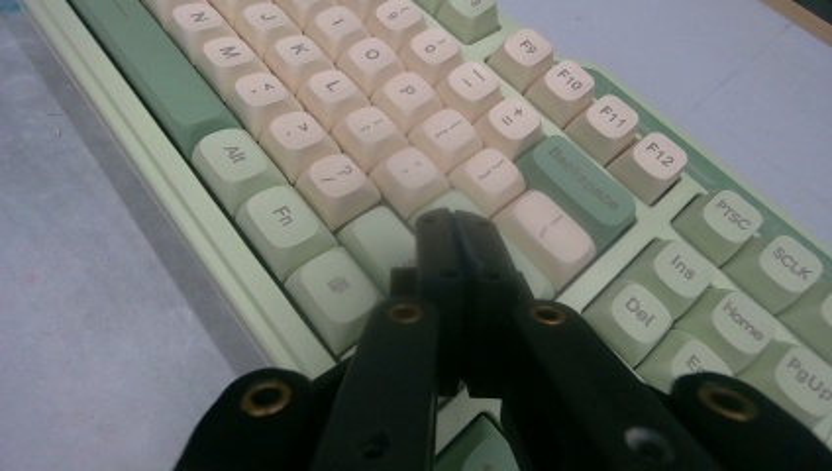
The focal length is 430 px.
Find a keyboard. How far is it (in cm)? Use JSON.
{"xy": [312, 118], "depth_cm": 13.0}
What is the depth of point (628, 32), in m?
0.238
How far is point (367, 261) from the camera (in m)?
0.107
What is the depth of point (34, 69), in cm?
15.0
